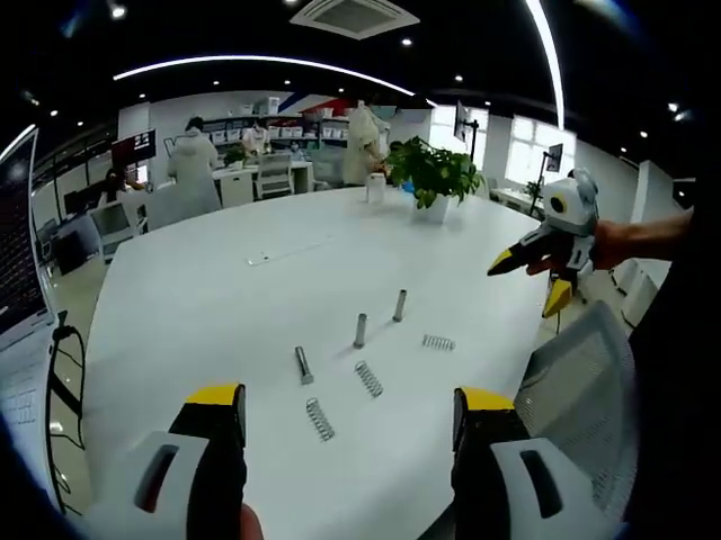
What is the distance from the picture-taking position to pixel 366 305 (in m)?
0.433

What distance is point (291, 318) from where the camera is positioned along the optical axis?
0.389 m

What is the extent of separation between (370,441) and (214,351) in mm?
256

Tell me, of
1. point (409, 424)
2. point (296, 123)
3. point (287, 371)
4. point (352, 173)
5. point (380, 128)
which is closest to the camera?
point (409, 424)

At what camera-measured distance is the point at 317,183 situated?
2215mm

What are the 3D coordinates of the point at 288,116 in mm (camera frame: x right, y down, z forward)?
(-1528, -3825, 4423)

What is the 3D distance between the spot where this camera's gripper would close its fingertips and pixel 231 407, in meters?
0.067

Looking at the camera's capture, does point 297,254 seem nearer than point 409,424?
No

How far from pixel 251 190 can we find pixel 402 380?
9.908ft

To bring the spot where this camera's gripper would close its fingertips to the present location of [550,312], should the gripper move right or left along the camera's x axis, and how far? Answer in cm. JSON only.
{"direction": "right", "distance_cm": 22.7}

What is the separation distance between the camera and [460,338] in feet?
1.215

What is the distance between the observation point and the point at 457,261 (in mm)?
621

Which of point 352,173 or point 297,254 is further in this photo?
point 352,173

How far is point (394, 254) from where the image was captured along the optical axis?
2.055ft

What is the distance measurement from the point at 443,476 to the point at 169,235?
1026 millimetres

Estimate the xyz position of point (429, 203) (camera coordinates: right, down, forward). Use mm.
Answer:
(281, -292, 829)

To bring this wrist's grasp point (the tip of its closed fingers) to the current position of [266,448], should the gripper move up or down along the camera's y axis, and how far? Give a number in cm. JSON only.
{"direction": "down", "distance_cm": 12.5}

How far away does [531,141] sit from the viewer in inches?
137.06

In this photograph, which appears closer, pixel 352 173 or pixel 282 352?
pixel 282 352

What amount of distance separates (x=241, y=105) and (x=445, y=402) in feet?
20.255

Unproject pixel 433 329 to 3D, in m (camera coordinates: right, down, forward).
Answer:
(0.134, 0.082, 0.387)

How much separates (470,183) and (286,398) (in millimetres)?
882

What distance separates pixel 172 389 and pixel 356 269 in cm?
44.1

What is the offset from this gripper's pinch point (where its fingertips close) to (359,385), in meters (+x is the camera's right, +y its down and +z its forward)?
(0.003, 0.077, 0.173)

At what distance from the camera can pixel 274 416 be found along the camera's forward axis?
0.237 meters

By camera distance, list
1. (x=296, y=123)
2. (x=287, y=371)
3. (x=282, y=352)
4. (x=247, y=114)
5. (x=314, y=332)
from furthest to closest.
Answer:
(x=296, y=123) > (x=247, y=114) > (x=314, y=332) > (x=282, y=352) > (x=287, y=371)

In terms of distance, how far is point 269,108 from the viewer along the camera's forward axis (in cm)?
416.8
